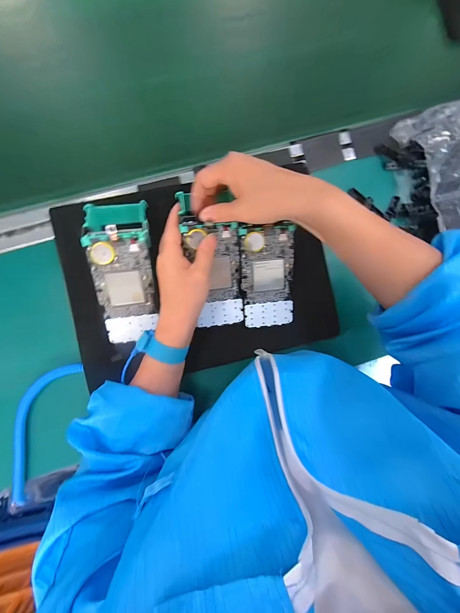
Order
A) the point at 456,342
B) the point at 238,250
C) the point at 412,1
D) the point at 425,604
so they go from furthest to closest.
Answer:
the point at 412,1, the point at 238,250, the point at 456,342, the point at 425,604

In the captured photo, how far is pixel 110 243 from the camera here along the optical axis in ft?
0.97

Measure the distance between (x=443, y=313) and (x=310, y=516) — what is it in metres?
0.21

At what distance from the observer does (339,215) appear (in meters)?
0.24

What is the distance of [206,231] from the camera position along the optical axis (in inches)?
12.18

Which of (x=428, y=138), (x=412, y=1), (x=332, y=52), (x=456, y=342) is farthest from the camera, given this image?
(x=332, y=52)

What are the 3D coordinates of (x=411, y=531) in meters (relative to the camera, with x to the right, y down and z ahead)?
(0.100, 0.123, 0.142)

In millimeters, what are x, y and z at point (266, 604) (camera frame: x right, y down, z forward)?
(20, 164, 142)

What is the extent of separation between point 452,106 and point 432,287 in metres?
0.31

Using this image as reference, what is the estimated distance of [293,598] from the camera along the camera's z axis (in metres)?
0.14

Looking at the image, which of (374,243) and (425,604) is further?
(374,243)

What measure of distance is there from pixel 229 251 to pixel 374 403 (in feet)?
0.73

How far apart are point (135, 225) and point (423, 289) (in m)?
0.31

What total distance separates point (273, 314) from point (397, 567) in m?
0.26

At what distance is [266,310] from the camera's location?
13.98 inches

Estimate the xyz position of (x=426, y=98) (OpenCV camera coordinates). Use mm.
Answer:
(346, -365, 455)

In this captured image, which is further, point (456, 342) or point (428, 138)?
point (428, 138)

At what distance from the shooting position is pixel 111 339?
333 mm

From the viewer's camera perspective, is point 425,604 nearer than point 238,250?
Yes

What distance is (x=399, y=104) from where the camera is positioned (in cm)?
47.6

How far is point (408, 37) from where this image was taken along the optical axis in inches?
16.91

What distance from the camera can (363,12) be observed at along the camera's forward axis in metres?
0.45

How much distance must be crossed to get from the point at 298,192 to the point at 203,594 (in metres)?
0.30
